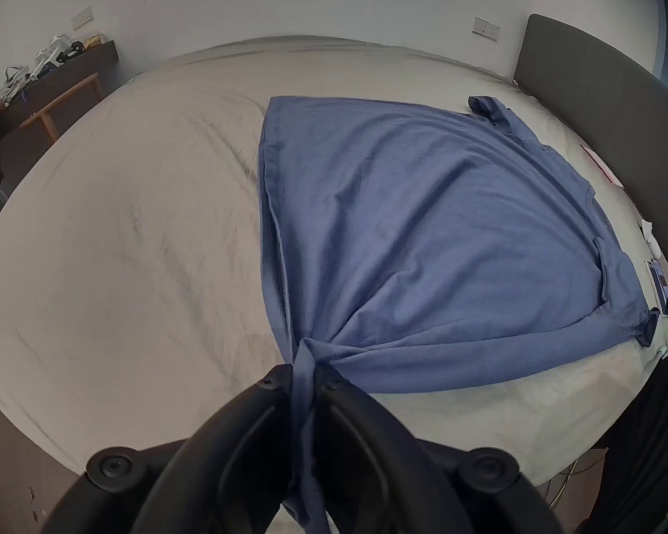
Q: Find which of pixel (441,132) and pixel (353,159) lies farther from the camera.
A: Pixel (441,132).
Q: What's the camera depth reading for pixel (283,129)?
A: 32.3 centimetres.
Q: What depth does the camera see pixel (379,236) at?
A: 22.3 centimetres.
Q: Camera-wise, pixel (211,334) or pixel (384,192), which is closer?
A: Pixel (211,334).
